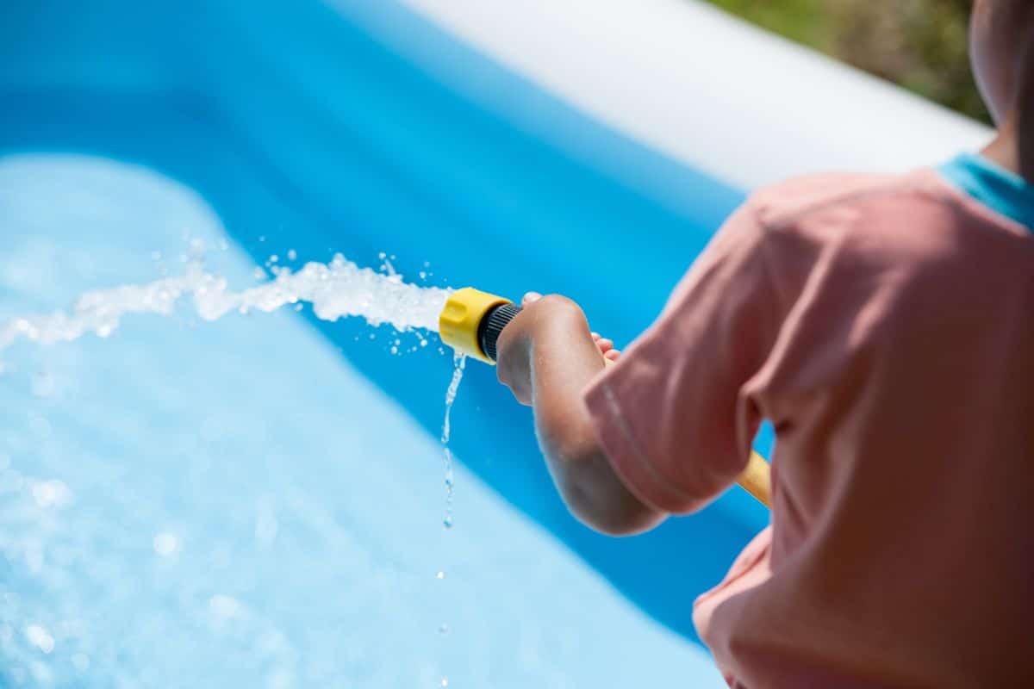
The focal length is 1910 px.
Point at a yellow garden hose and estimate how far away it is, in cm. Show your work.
Pixel: (482, 337)
Edges: (445, 306), (770, 486)
Span in pixels = sqrt((770 - 445)**2 + (486 - 306)**2) = 372 px
Physical span ~ 22.0 cm
Depth = focal length * physical span / span in pixels = 1910 * 22.0 / 372 = 113.0 cm
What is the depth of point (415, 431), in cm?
166.5
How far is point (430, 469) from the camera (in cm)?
163.0
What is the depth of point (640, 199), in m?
1.612
